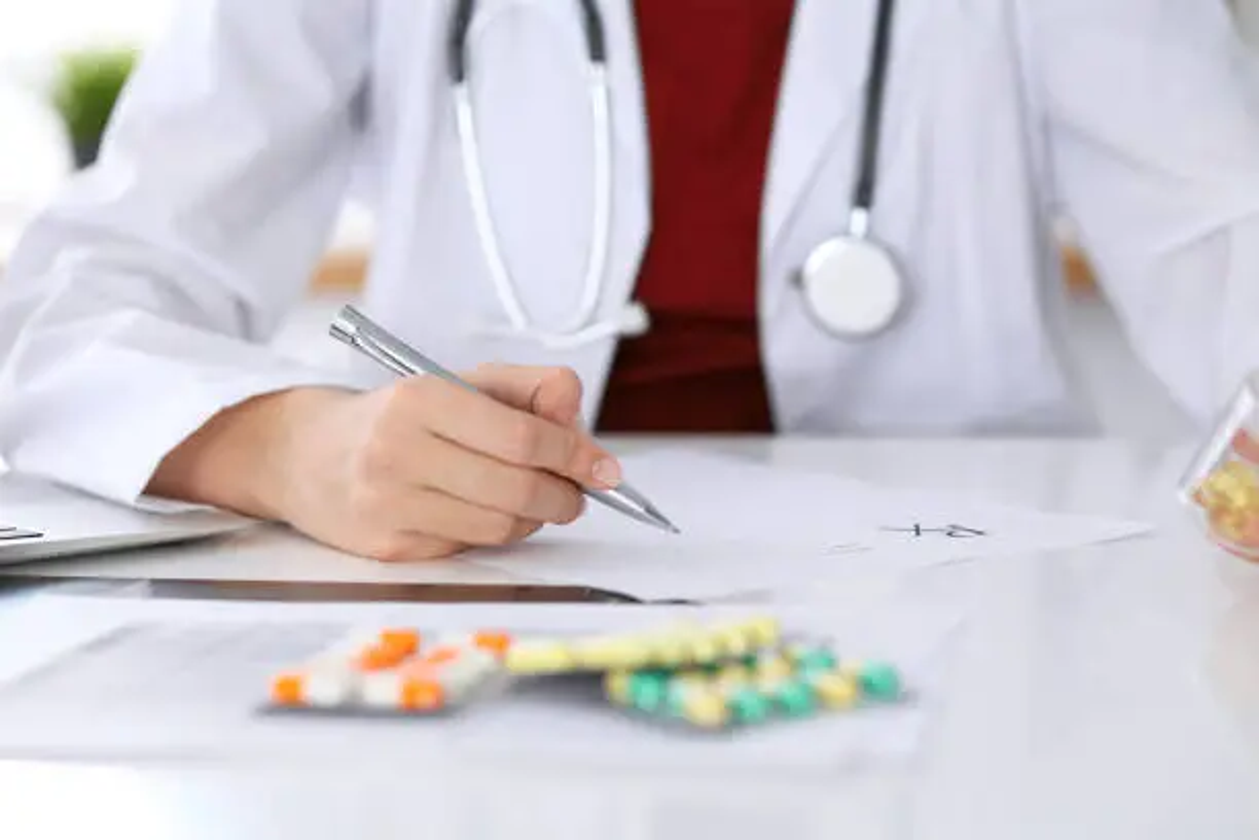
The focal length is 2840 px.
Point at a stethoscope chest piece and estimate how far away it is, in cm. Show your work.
Position in the image: (852, 287)
Edges: (811, 254), (893, 320)
Size in pixels = √((893 − 811)² + (320 − 254)²) = 105 px
Real size ≈ 4.5 cm
Distance = focal length × real size ÷ size in pixels = 2840 × 4.5 ÷ 105 = 121.7 cm
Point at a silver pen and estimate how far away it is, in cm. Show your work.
Position in the image: (416, 365)
Edges: (338, 316), (675, 530)
Size in pixels = √((675 − 338)² + (530 − 316)²) = 399 px
Real size ≈ 13.1 cm
Distance = focal length × real size ÷ size in pixels = 2840 × 13.1 ÷ 399 = 93.2 cm
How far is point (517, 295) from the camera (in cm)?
123.2
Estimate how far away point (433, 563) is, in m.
0.918
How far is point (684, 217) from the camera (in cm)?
122.7
